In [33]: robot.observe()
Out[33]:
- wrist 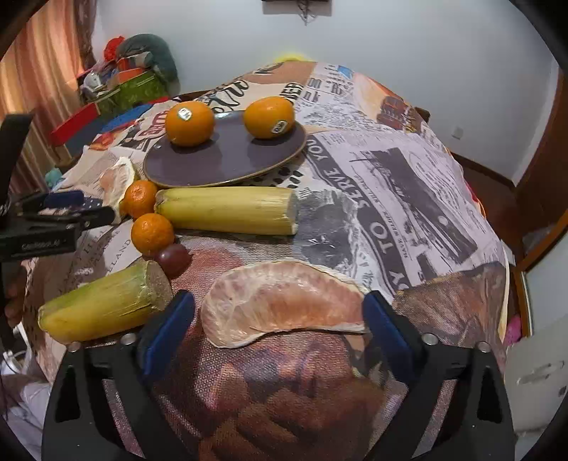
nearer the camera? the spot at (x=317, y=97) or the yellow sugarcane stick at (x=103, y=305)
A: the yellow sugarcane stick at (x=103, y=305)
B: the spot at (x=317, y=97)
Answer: A
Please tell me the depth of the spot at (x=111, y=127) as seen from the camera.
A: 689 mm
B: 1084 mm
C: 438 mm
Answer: A
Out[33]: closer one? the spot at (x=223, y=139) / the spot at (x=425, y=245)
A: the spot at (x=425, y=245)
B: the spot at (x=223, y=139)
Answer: A
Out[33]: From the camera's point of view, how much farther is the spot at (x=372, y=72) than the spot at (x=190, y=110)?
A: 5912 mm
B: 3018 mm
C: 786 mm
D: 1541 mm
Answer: C
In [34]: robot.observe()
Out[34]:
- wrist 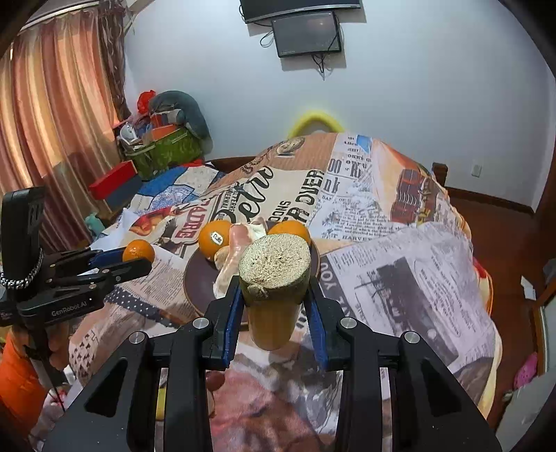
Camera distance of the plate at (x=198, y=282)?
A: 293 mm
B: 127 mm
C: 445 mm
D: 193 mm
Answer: A
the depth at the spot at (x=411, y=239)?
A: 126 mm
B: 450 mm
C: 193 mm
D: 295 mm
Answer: D
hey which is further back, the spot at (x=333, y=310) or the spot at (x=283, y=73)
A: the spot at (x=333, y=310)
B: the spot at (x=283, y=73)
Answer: B
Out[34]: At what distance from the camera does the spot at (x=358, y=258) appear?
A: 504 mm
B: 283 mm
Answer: B
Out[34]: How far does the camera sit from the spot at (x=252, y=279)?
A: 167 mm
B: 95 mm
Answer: B
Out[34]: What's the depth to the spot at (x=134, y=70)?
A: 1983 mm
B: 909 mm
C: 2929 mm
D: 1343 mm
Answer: D
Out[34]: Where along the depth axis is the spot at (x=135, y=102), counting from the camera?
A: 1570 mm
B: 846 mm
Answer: A
